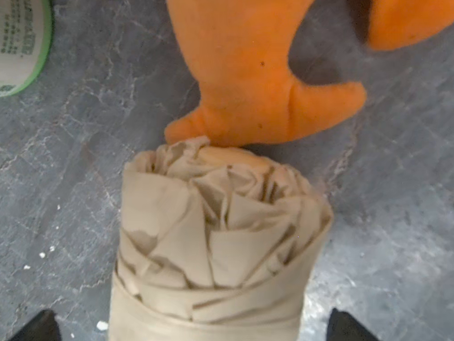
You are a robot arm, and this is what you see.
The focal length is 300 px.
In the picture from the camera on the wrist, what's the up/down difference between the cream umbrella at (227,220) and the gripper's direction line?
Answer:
3.8 centimetres up.
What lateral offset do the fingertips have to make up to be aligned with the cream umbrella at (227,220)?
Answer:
0.7 centimetres right.
